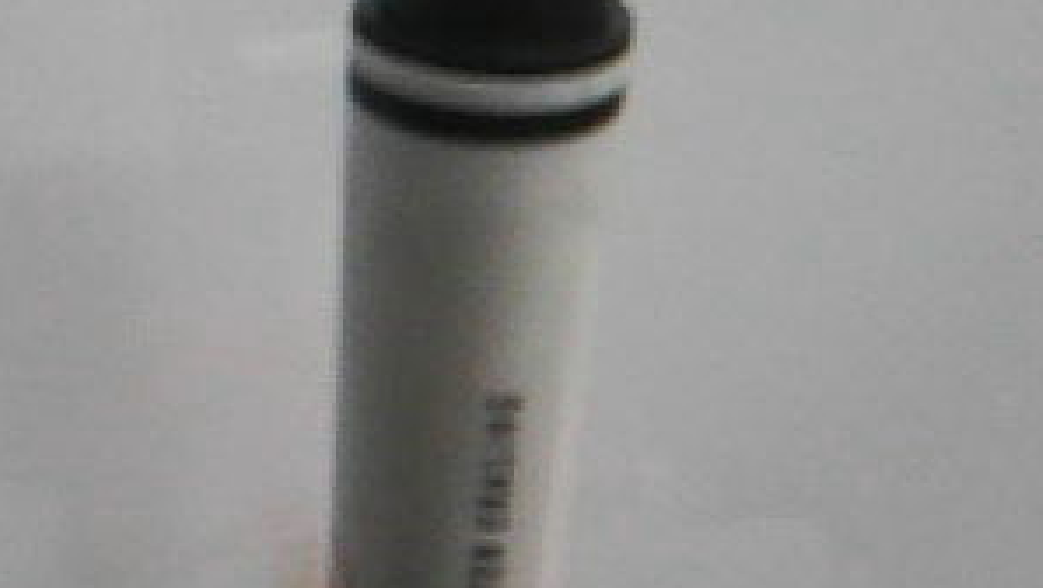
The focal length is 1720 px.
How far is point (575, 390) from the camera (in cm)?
8.9
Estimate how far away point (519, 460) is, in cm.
8.8
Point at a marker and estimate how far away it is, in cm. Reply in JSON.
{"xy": [488, 26], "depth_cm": 7.9}
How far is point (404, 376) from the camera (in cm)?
8.6
